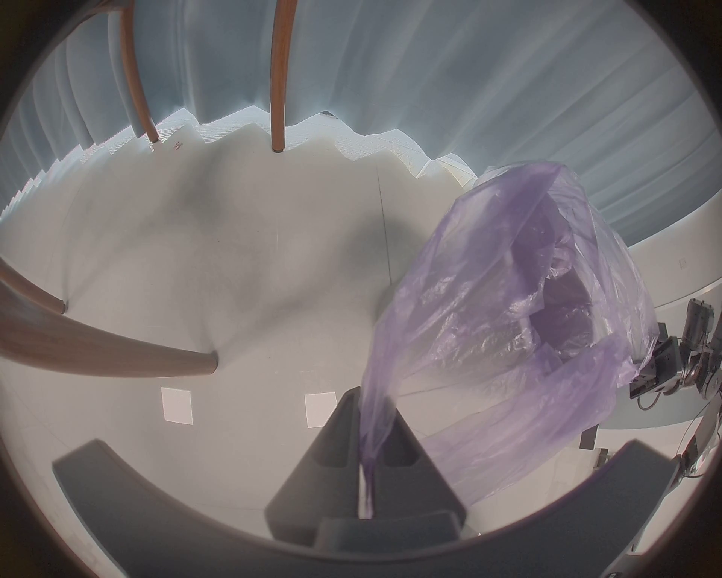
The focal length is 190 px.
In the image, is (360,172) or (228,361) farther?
(360,172)

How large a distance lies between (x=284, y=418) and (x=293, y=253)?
245 mm

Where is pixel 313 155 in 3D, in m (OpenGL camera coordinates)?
(-0.104, 0.293, -0.367)

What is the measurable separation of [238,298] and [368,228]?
252mm

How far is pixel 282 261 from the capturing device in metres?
0.290

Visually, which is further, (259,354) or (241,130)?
(241,130)

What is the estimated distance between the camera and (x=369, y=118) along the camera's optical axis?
1.153ft

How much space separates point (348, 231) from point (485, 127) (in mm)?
509

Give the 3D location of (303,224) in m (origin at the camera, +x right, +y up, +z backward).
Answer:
(-0.098, 0.111, -0.317)

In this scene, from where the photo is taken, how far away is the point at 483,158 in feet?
1.517

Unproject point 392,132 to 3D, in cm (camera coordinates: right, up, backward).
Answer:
(9.4, 47.2, -48.3)

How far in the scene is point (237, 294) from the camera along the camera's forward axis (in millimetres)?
255

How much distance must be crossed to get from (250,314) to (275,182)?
0.248 meters

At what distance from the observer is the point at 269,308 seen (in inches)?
10.46

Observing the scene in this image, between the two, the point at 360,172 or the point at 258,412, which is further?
the point at 360,172

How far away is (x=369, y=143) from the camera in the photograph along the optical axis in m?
0.434

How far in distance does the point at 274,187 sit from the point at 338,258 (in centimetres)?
18.5

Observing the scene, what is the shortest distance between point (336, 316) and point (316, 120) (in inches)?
19.97

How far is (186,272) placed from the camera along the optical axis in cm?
23.6

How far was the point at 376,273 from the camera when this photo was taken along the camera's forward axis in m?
0.336

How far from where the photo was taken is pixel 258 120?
0.351 m
